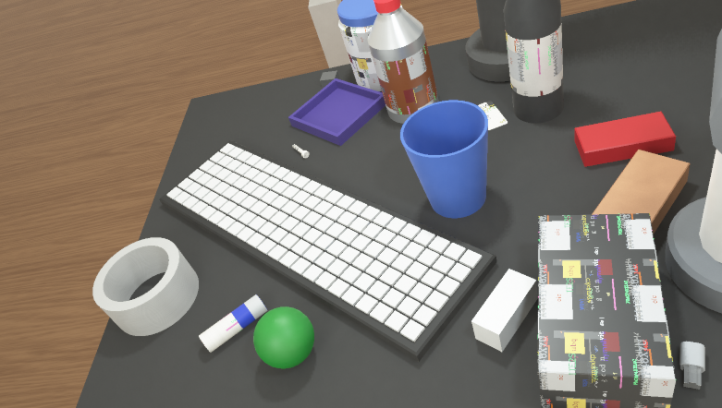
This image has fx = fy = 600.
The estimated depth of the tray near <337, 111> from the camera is 0.84 m.
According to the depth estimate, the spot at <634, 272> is 0.47 m from the camera.
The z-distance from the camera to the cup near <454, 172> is 0.58 m.
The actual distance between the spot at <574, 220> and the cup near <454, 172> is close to 0.12 m.
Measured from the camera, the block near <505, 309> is 0.52 m away.
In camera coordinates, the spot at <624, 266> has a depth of 0.48 m.
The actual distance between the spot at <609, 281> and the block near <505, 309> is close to 0.09 m.
